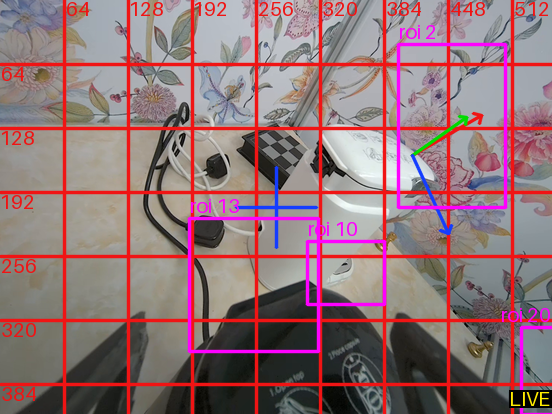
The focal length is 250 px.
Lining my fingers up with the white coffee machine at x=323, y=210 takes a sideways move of 0.061 m to the right.
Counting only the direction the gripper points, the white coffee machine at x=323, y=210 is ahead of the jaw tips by 0.186 m.
